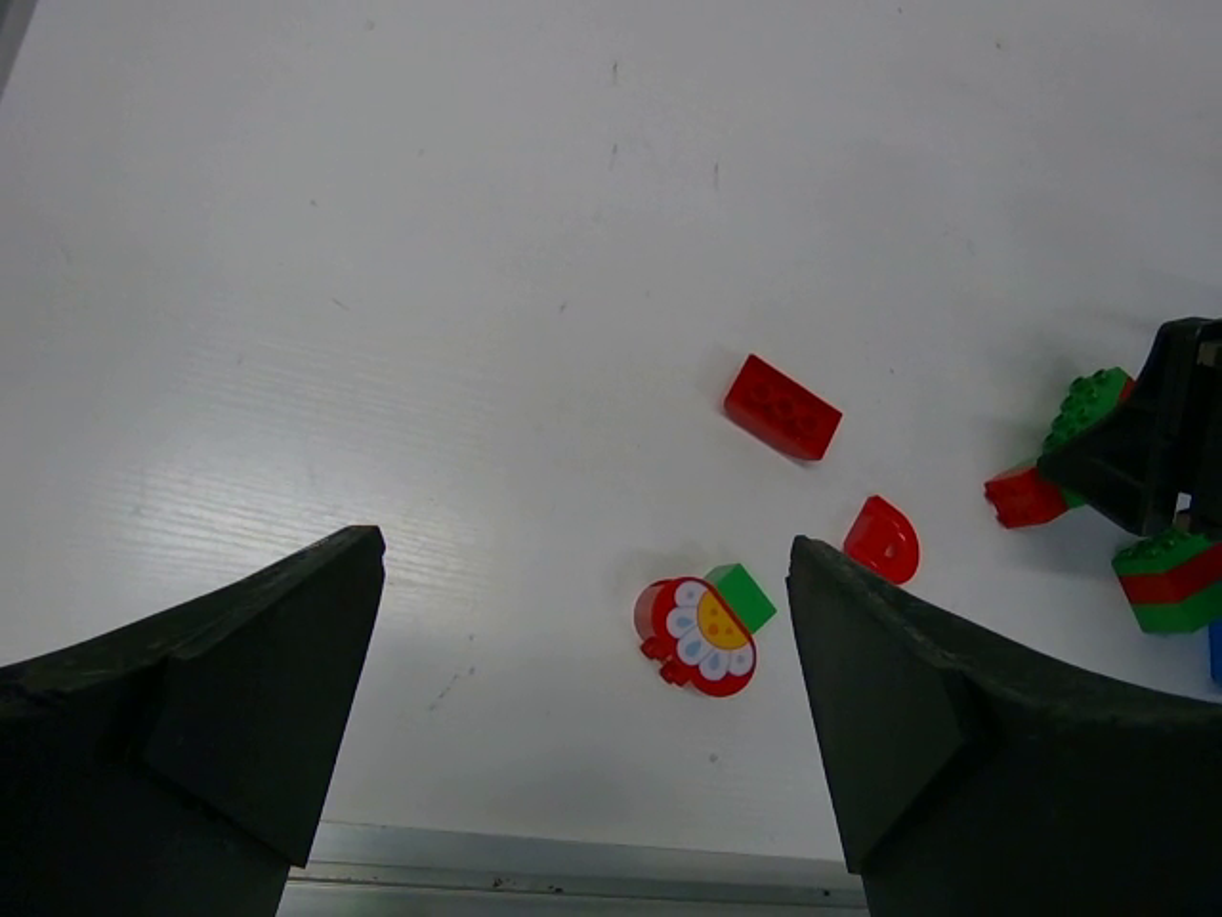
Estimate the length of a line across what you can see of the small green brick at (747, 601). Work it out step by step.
Real size ≈ 3.5 cm
Edge pixels: (719, 566), (764, 621)
Size in the image = √((764 - 719)² + (621 - 566)²) = 71 px
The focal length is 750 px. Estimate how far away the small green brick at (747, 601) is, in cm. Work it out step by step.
Distance from the camera = focal length × real size / size in the image = 750 × 3.5 / 71 = 37.0 cm
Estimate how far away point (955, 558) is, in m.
0.44
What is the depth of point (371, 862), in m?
0.34
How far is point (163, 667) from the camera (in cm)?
7.9
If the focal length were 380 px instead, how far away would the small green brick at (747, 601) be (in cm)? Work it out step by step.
Distance from the camera = focal length × real size / size in the image = 380 × 3.5 / 71 = 18.7 cm
